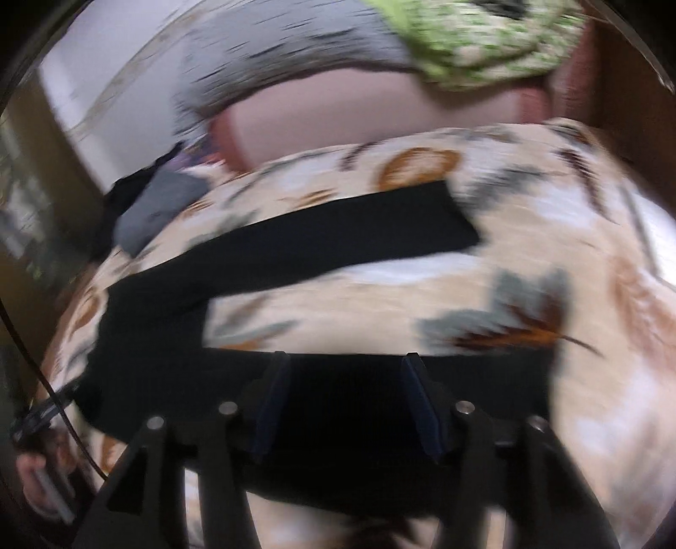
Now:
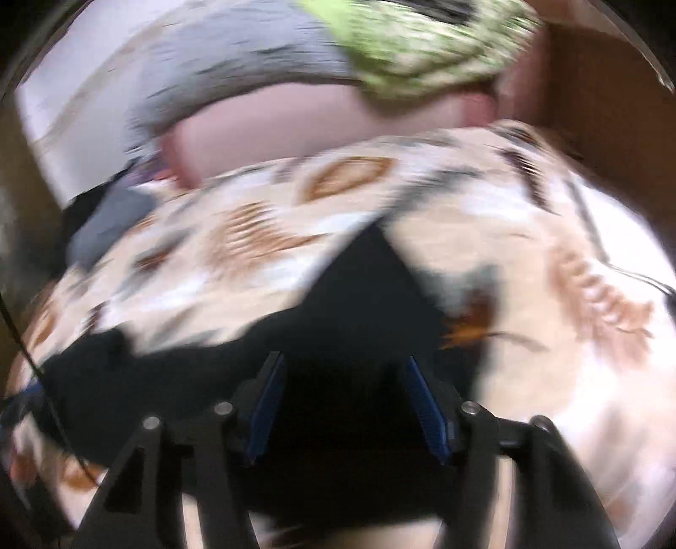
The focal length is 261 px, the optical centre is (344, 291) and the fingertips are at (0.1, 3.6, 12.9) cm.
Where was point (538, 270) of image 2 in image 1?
[600, 278]
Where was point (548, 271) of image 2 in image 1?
[609, 281]
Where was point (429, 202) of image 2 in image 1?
[500, 201]
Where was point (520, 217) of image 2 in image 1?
[584, 223]
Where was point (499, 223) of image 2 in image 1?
[566, 229]
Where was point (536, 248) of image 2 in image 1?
[599, 256]
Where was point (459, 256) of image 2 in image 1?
[532, 260]
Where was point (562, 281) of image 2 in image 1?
[620, 291]
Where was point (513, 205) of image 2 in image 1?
[577, 210]
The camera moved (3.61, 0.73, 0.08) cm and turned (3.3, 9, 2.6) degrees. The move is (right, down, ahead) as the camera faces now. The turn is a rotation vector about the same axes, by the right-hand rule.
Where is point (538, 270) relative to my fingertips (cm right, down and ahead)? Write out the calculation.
Same point in image 1: (600, 278)
Lens distortion: too large to triangulate
Depth by eye ≈ 18.5 cm
Right of the camera ≈ 17.3 cm
Down from the camera ≈ -1.9 cm
Offset = (right, down, depth) - fingertips = (17.3, -1.9, 18.5) - (0.1, 3.6, 12.9) = (17.2, -5.5, 5.6) cm
Between the fingers? no
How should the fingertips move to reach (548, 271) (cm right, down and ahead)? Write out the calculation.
Same point in image 1: (609, 281)
Lens distortion: too large to triangulate
Depth by eye ≈ 18.1 cm
Right of the camera ≈ 18.4 cm
Down from the camera ≈ -1.7 cm
Offset = (right, down, depth) - fingertips = (18.4, -1.7, 18.1) - (0.1, 3.6, 12.9) = (18.3, -5.3, 5.2) cm
Between the fingers? no
